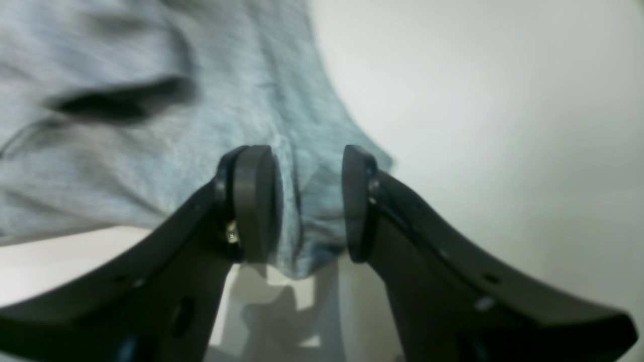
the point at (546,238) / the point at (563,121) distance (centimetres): 5.9
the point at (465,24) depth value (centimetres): 13.7
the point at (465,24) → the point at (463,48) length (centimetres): 1.2
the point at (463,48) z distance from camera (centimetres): 13.6
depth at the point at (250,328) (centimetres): 13.3
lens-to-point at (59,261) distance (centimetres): 13.1
